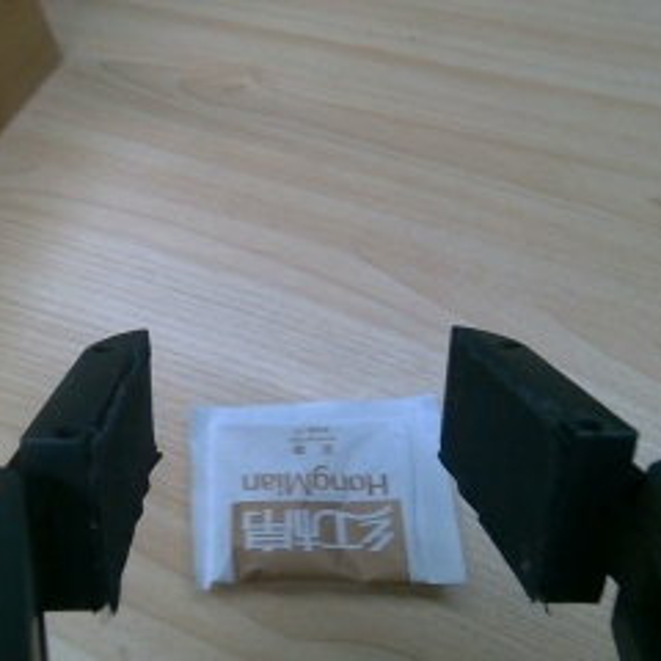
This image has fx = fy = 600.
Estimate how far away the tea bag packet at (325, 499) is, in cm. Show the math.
True span: about 4.6 cm
Edges: (320, 404), (330, 577)
Apparent span = sqrt((330 - 320)^2 + (577 - 404)^2) = 173 px
Depth = focal length * true span / apparent span = 600 * 4.6 / 173 = 16.0 cm
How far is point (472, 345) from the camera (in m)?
0.092
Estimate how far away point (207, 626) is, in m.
0.149
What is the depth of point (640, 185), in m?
0.202
